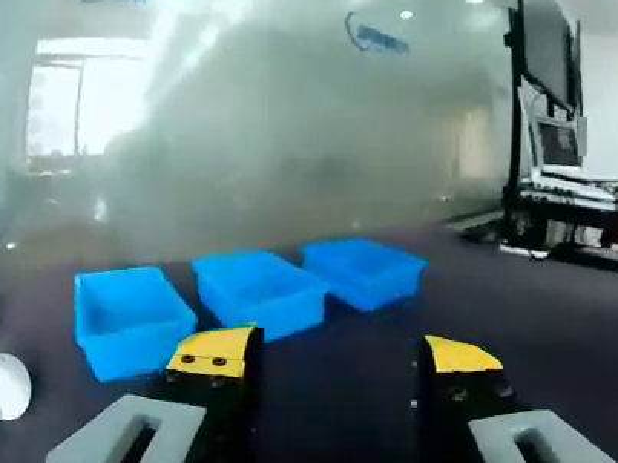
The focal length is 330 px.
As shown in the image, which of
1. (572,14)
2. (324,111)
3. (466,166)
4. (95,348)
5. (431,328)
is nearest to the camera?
(95,348)

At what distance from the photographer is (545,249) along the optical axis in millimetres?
590

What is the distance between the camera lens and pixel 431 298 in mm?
449

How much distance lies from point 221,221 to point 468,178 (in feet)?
3.113

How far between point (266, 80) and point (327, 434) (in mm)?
625

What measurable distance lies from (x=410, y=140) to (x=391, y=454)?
2.840 ft

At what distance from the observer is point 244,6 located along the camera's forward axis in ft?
1.781

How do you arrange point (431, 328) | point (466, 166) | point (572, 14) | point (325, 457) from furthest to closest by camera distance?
1. point (572, 14)
2. point (466, 166)
3. point (431, 328)
4. point (325, 457)

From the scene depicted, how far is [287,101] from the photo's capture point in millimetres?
659

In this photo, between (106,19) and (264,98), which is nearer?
(106,19)

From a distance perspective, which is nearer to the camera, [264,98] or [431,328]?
[431,328]

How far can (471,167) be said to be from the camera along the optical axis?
1140 millimetres

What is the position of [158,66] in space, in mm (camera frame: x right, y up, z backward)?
(-284, 288, -495)

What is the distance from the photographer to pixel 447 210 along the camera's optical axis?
1.091m

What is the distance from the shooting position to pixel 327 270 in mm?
459

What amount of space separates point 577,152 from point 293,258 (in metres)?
1.496

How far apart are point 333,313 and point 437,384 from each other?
34.2 centimetres

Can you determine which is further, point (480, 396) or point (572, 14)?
point (572, 14)

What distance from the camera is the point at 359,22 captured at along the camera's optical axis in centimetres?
70.4

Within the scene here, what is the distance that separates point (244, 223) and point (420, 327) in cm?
43.0

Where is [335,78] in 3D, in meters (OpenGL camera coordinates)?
(0.057, 0.359, -0.708)

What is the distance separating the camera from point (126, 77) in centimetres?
46.8

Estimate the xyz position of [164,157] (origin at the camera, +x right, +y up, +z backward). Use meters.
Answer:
(-0.269, 0.129, -0.551)
